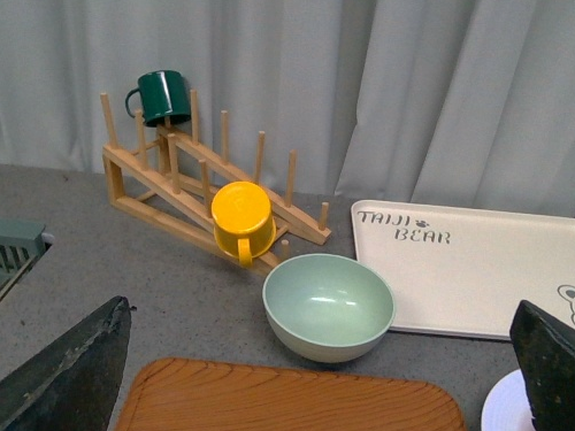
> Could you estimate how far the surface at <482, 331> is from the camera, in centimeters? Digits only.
51.5
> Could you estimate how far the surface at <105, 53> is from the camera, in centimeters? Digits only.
67.9
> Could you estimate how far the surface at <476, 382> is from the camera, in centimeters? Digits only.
46.4
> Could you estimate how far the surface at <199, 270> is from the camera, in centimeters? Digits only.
57.9
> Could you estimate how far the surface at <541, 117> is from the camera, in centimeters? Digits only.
67.6
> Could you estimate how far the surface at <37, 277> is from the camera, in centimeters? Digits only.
54.9
